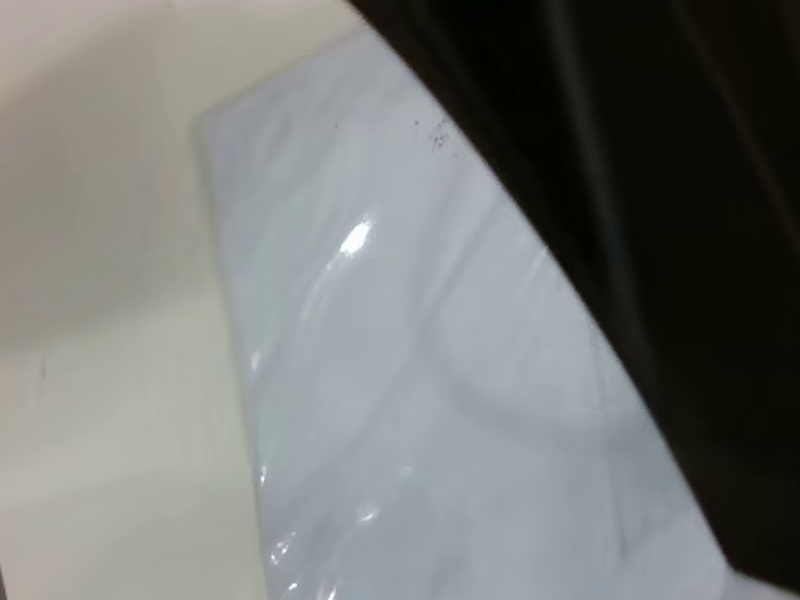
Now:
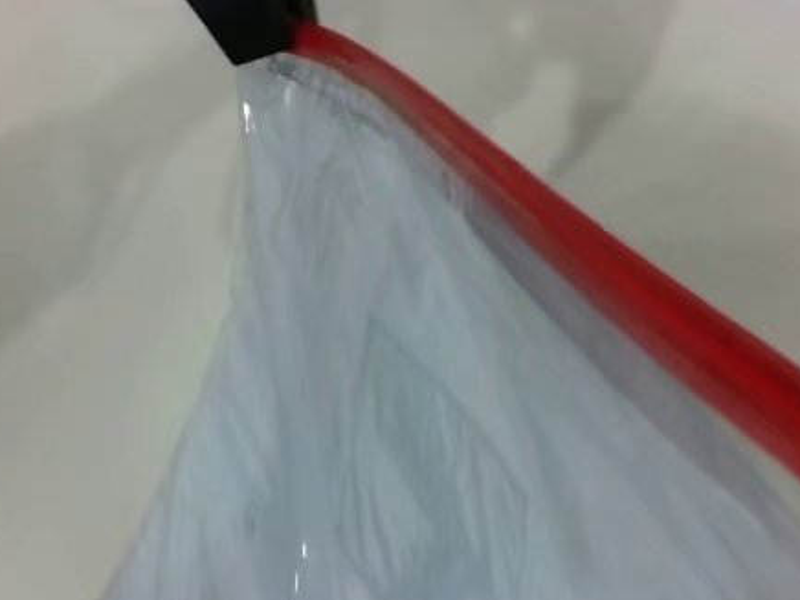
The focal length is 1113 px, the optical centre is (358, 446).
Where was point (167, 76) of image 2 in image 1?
out of view
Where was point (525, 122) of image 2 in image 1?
out of view
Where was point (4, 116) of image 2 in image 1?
out of view
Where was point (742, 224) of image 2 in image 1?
out of view
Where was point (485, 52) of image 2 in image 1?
out of view
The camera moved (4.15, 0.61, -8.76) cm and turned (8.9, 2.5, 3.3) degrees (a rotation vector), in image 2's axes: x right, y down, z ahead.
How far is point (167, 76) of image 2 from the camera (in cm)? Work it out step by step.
Match in image 1: out of view, so can't triangulate
Depth ~ 51.0 cm
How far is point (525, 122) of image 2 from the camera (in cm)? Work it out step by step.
Match in image 1: out of view, so can't triangulate
Depth ~ 40.4 cm
